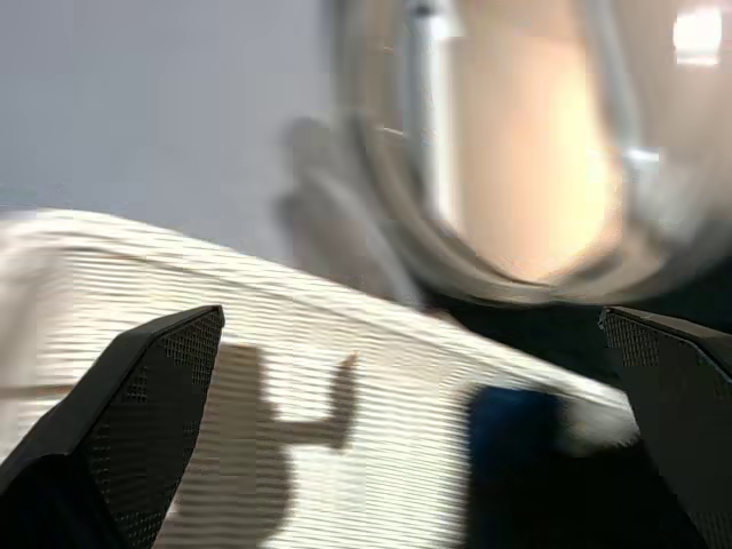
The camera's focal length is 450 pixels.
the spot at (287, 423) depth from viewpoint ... 25.3 centimetres
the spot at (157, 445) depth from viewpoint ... 7.9 centimetres
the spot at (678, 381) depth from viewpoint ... 8.0 centimetres
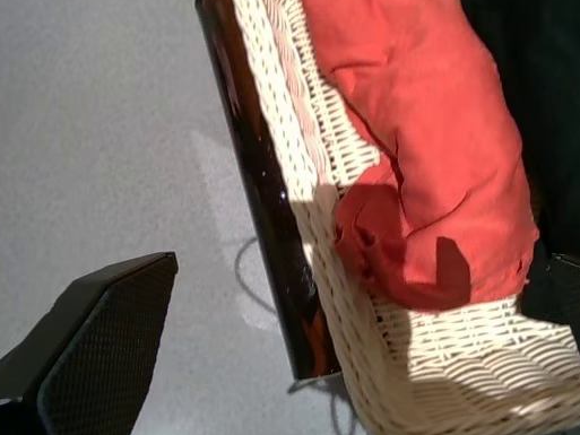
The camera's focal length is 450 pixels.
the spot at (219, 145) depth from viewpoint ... 63.8 centimetres
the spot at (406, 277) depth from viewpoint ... 22.4 centimetres
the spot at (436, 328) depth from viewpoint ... 25.5 centimetres
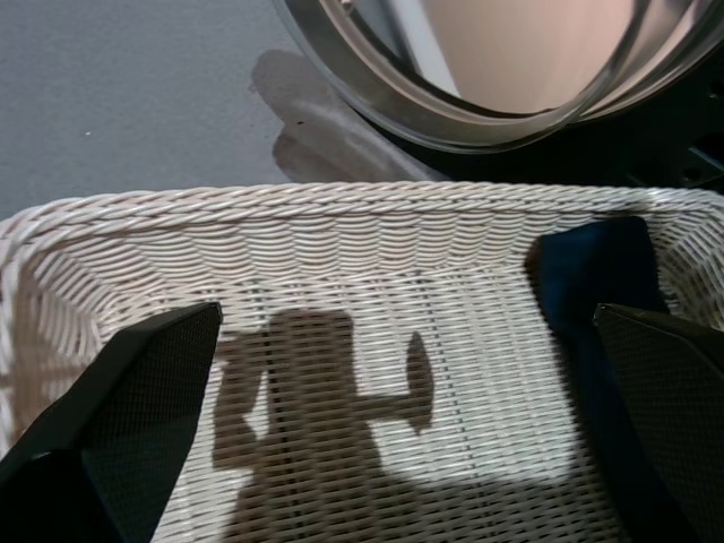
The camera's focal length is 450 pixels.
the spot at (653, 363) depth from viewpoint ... 8.7 centimetres
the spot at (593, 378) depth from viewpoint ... 25.4 centimetres
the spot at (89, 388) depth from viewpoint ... 7.0 centimetres
